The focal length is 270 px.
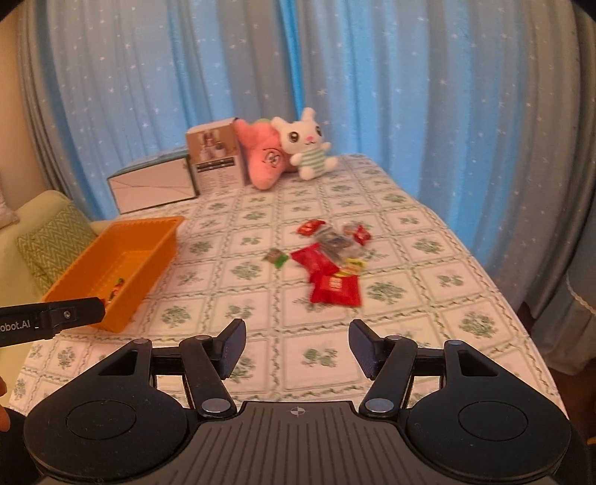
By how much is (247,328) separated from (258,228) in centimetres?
24.5

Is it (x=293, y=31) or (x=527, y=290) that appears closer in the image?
(x=293, y=31)

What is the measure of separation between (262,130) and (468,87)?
2.220 feet

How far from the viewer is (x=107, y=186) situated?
1.180 meters

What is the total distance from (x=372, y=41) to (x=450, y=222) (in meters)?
0.716

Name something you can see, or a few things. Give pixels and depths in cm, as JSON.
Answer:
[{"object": "small green candy", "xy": [276, 257], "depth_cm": 44.3}, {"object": "orange tray", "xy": [156, 228], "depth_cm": 50.5}, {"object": "small red candy", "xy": [309, 227], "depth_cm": 50.1}]

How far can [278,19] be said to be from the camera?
0.608m

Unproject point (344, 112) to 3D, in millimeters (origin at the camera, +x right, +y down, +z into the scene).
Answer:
(150, -460, 788)

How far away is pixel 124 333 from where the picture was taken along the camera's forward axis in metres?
0.353

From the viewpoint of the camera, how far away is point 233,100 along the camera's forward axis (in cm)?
86.0

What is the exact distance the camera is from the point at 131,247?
53.6 centimetres

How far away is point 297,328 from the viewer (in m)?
0.336

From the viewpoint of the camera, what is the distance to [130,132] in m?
0.967

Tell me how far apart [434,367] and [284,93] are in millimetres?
875

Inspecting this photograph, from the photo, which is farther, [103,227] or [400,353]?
[103,227]

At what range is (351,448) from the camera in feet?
0.146

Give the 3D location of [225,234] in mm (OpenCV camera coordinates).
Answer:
(-142, -47, 539)

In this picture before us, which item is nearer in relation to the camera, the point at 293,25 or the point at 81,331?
the point at 81,331
